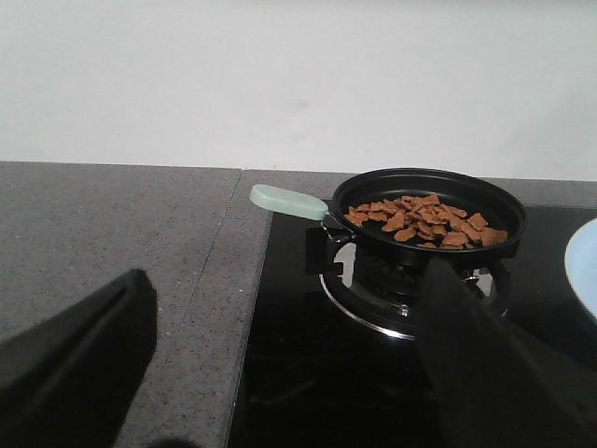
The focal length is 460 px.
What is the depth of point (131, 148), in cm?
69.0
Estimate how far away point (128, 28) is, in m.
0.607
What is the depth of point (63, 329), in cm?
7.9
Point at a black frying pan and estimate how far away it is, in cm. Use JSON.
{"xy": [469, 193], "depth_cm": 46.3}
